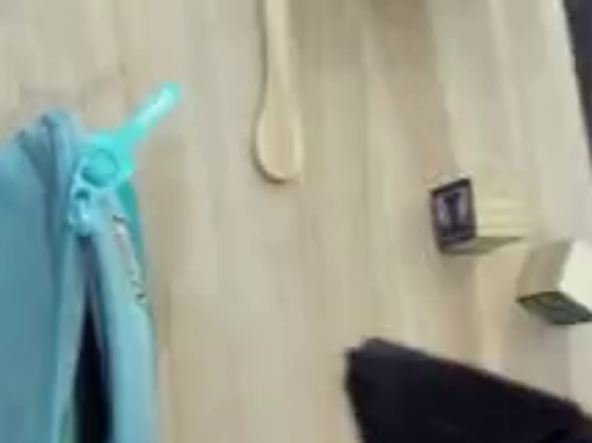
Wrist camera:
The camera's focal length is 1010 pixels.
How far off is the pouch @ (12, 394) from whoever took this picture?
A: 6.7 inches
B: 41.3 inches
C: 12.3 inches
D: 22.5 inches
C: 12.3 inches
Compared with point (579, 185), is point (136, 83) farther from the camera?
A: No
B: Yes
A: No
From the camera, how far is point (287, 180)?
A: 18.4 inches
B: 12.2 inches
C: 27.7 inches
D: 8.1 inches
A: 18.4 inches
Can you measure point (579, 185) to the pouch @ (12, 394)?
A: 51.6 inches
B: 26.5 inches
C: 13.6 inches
C: 13.6 inches
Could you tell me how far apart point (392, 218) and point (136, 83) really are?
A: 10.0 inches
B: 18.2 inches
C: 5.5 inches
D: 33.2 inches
C: 5.5 inches
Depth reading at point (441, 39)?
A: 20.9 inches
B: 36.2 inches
A: 20.9 inches
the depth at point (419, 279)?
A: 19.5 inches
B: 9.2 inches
A: 19.5 inches
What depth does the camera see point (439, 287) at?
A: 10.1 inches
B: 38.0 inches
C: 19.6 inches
C: 19.6 inches
